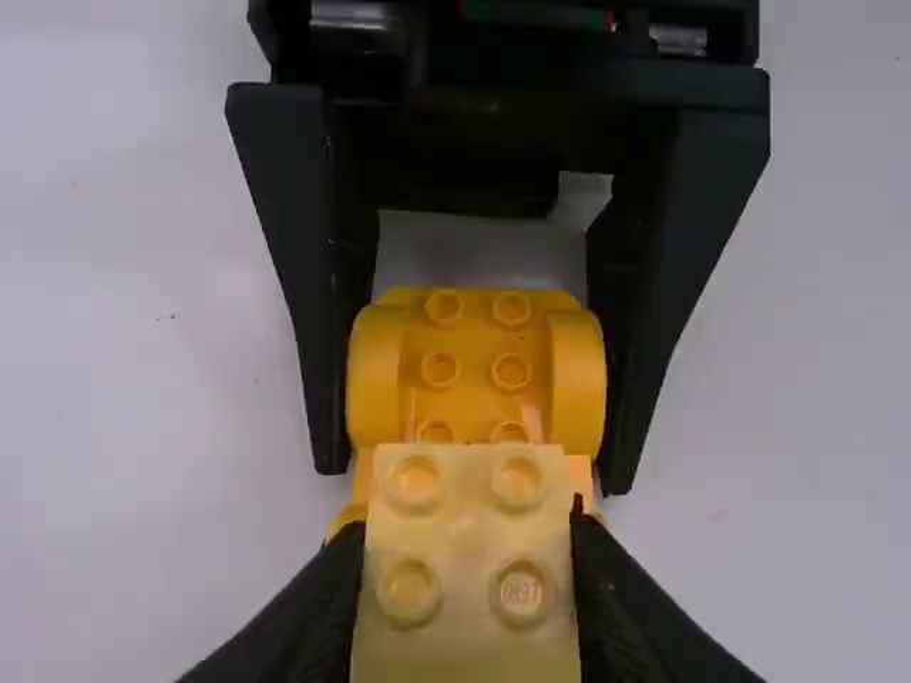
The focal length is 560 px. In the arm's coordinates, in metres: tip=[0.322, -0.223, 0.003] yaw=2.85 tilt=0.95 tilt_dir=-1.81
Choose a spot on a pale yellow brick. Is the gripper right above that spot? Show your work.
Pale yellow brick: at (463, 562)
Spot straight below the gripper: (470, 548)
Gap right in the picture ≈ 0.000 m
Gap up in the picture ≈ -0.003 m
Picture right, in the arm's axes = (cos(yaw), sin(yaw)) = (cos(2.85), sin(2.85)) = (-0.958, 0.287)
Picture up, in the arm's axes = (-sin(yaw), cos(yaw)) = (-0.287, -0.958)
Move = gap right × picture right + gap up × picture up = 0.000 × (-0.958, 0.287) + (-0.003) × (-0.287, -0.958) = (0.001, 0.003) m
New position = tip + move = (0.322, -0.223) + (0.001, 0.003) = (0.323, -0.220) m
Distance to move = √(0.001² + 0.003²) = 0.003 m
Lined up (within 0.02 m)? 0.003 < 0.02, so yes
